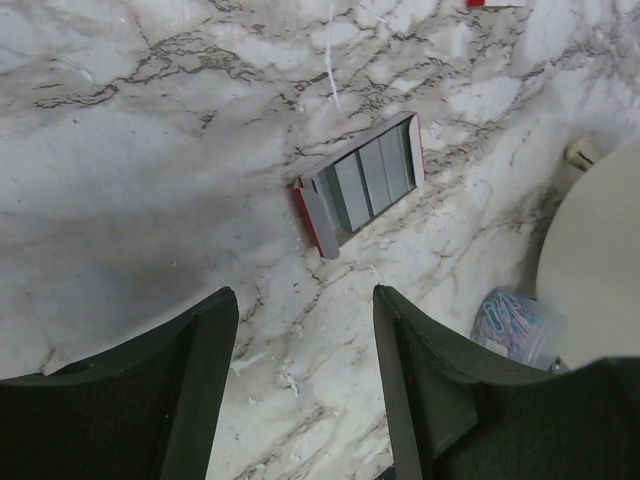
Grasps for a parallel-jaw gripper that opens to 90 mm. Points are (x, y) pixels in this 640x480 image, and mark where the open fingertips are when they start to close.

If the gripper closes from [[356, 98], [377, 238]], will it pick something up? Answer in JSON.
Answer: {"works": true}

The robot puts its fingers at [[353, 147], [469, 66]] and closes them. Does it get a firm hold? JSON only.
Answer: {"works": false, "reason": "finger_hits_object"}

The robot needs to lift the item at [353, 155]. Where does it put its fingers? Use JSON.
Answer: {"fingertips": [[348, 117], [374, 231]]}

